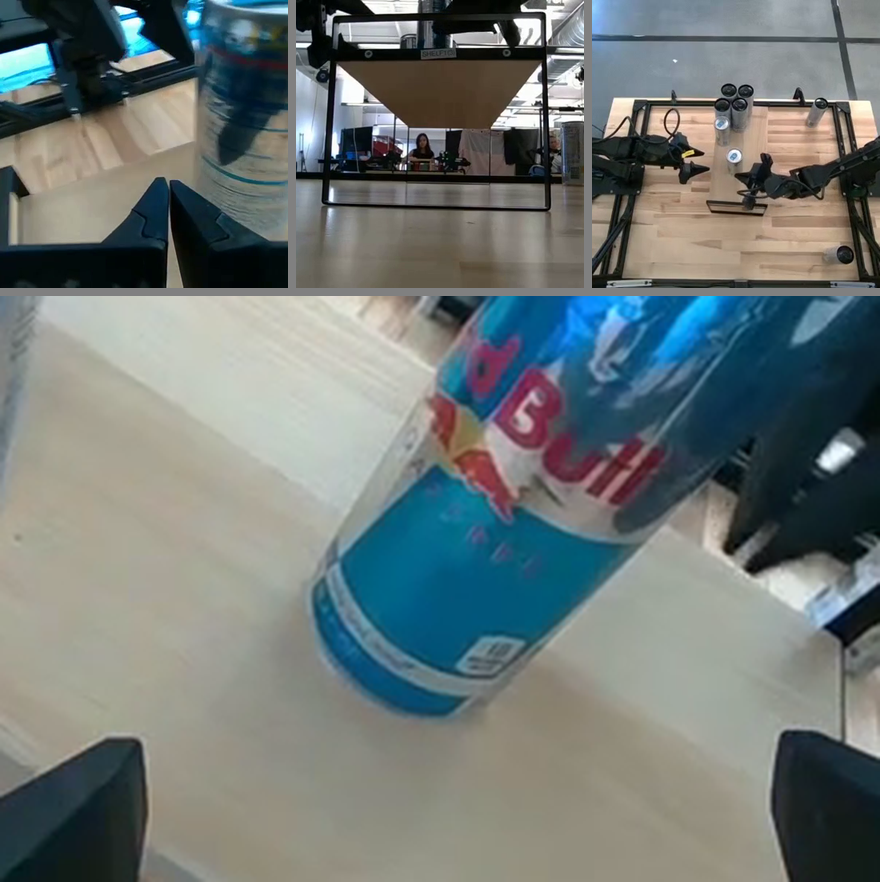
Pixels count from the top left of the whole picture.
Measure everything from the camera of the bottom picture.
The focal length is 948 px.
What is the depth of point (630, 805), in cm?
23.0
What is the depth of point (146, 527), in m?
0.22
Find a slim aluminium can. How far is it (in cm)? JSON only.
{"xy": [593, 411], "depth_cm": 15.2}
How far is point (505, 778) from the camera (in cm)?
21.9
